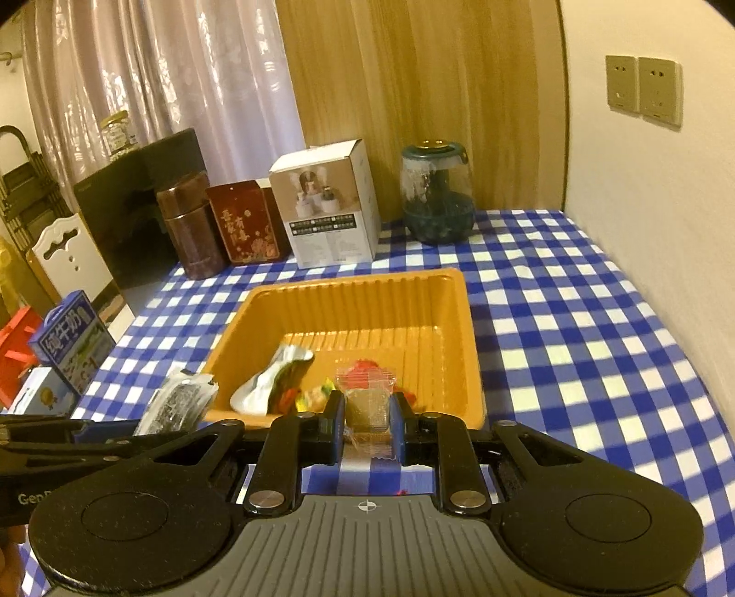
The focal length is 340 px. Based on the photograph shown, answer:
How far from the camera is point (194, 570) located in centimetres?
3.6

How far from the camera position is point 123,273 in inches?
33.84

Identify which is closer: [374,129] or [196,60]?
[374,129]

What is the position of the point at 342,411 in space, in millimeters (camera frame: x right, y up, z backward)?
(-9, -34, -123)

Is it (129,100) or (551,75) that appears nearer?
(551,75)

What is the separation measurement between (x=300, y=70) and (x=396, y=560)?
653 mm

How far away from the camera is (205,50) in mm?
1015

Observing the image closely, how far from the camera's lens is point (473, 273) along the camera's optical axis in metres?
0.49

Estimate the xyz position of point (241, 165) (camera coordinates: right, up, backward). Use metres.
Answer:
(-0.573, 0.699, -1.387)

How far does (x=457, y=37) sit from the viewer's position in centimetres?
42.8

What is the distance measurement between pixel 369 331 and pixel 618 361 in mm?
308

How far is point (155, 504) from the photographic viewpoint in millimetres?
48

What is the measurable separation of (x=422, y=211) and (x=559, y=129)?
1.120 feet

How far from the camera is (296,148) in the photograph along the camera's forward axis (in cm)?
134.0

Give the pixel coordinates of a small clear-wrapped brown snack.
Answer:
[368, 402]

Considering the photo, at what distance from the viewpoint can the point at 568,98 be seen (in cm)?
46.8

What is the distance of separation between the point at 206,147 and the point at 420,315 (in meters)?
1.46

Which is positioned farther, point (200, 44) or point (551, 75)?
point (200, 44)
